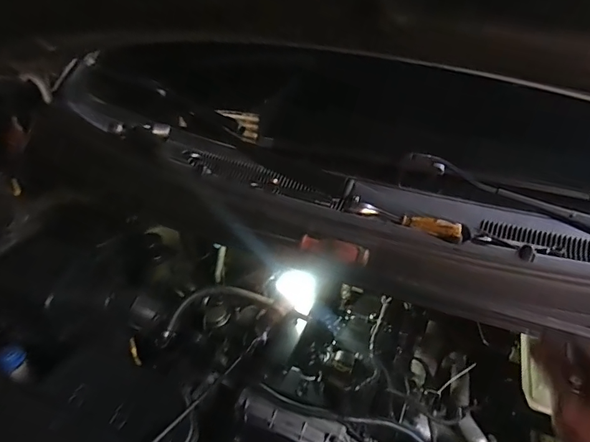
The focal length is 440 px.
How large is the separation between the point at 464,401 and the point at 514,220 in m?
0.328

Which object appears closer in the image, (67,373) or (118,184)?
(67,373)

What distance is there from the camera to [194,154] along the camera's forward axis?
82.8cm

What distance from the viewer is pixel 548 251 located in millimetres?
651

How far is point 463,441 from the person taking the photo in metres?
0.691

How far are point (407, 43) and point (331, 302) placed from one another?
1.705 feet

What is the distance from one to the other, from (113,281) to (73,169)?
0.324 metres

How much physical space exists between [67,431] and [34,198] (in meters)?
0.595

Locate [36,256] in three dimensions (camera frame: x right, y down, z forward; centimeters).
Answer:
(-61.4, 8.6, 103.3)

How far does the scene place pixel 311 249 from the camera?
0.677 m

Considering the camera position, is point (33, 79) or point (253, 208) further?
point (33, 79)

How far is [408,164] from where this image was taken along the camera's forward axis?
0.742 m

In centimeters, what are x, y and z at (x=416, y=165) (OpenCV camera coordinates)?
(20.5, -9.2, 74.1)

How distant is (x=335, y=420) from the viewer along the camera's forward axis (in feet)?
2.204

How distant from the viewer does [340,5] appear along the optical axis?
2.419ft

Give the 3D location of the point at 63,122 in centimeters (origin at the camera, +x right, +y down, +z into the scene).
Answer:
(-55.4, -23.5, 105.8)

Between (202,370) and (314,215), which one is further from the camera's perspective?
(202,370)

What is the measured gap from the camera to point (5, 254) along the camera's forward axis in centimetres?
97.2

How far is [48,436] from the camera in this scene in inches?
24.81

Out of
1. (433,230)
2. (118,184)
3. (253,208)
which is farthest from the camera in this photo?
(118,184)

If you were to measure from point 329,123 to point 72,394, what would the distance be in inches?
24.49

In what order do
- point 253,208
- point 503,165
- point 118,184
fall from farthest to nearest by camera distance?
1. point 118,184
2. point 503,165
3. point 253,208

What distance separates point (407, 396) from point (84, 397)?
0.520 m
